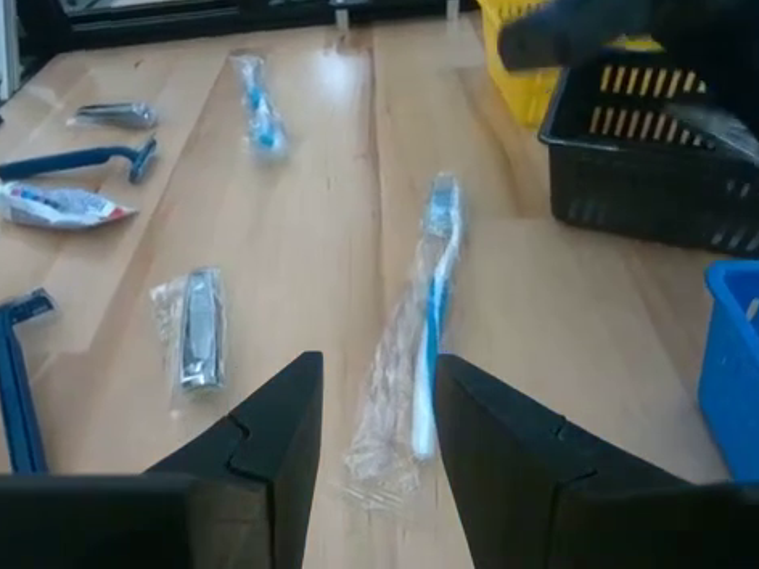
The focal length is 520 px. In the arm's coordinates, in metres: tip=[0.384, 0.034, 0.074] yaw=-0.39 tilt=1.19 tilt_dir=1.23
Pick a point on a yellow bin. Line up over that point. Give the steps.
Yellow bin: pixel (526, 87)
Where the gripper would land: (399, 540)
Gap right in the picture ≈ 0.101 m
Gap up in the picture ≈ 0.256 m
Picture right, in the arm's axes = (cos(yaw), sin(yaw)) = (cos(-0.39), sin(-0.39)) = (0.925, -0.380)
Picture up, in the arm's axes = (-sin(yaw), cos(yaw)) = (0.380, 0.925)
Move = gap right × picture right + gap up × picture up = 0.101 × (0.925, -0.380) + 0.256 × (0.380, 0.925) = (0.191, 0.198) m
Target = tip + move = (0.384, 0.034) + (0.191, 0.198) = (0.575, 0.232) m
Distance to move = √(0.191² + 0.198²) = 0.275 m
Lined up before the move (within 0.02 m)? 0.275 ≥ 0.02, so no
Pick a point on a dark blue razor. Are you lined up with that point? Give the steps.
Dark blue razor: pixel (18, 169)
Where the gripper would land: (399, 540)
Gap right in the picture ≈ -0.241 m
Gap up in the picture ≈ 0.248 m
Picture right, in the arm's axes = (cos(yaw), sin(yaw)) = (cos(-0.39), sin(-0.39)) = (0.925, -0.380)
Picture up, in the arm's axes = (-sin(yaw), cos(yaw)) = (0.380, 0.925)
Move = gap right × picture right + gap up × picture up = -0.241 × (0.925, -0.380) + 0.248 × (0.380, 0.925) = (-0.129, 0.321) m
Target = tip + move = (0.384, 0.034) + (-0.129, 0.321) = (0.255, 0.355) m
Distance to move = √((-0.129)² + 0.321²) = 0.346 m
Lined up (within 0.02 m)? 0.346 ≥ 0.02, so no
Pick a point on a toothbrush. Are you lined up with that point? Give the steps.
Toothbrush: pixel (444, 222)
Where the gripper would land: (399, 540)
Gap right in the picture ≈ 0.036 m
Gap up in the picture ≈ 0.151 m
Picture right, in the arm's axes = (cos(yaw), sin(yaw)) = (cos(-0.39), sin(-0.39)) = (0.925, -0.380)
Picture up, in the arm's axes = (-sin(yaw), cos(yaw)) = (0.380, 0.925)
Move = gap right × picture right + gap up × picture up = 0.036 × (0.925, -0.380) + 0.151 × (0.380, 0.925) = (0.091, 0.126) m
Target = tip + move = (0.384, 0.034) + (0.091, 0.126) = (0.475, 0.160) m
Distance to move = √(0.091² + 0.126²) = 0.155 m
Lined up (within 0.02 m)? 0.155 ≥ 0.02, so no
